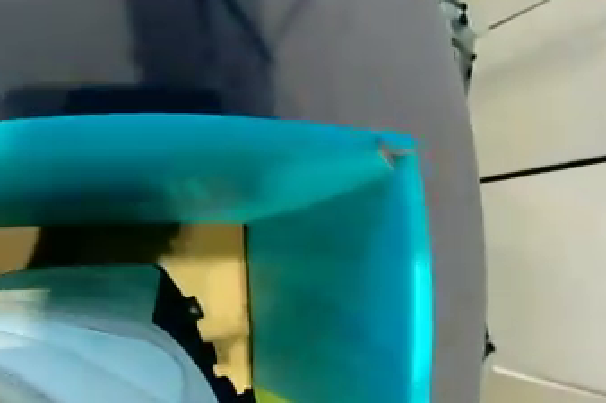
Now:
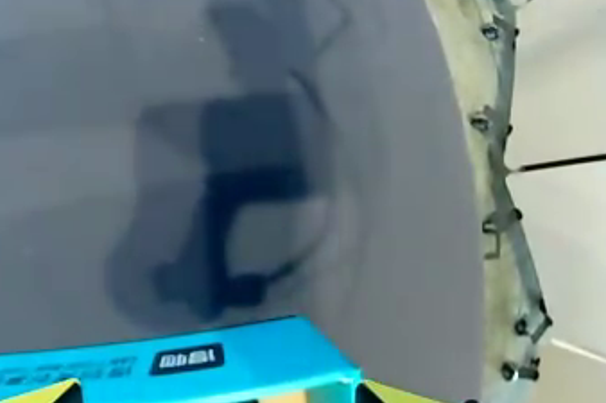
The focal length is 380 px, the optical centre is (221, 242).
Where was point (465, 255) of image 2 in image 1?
[461, 172]
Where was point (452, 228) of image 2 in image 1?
[446, 134]
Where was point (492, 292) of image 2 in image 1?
hidden
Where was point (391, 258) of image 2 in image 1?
hidden
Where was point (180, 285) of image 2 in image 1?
hidden
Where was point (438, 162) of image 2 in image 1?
[425, 57]
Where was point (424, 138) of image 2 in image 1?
[408, 29]
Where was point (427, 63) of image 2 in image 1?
out of view
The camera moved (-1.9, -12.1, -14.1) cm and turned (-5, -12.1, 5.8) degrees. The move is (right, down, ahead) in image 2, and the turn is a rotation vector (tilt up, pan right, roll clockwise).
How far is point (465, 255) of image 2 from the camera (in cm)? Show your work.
In image 1: (461, 172)
Lens distortion: too large to triangulate
Estimated depth ≈ 36.5 cm
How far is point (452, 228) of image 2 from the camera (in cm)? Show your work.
In image 1: (446, 134)
Lens distortion: too large to triangulate
Estimated depth ≈ 36.2 cm
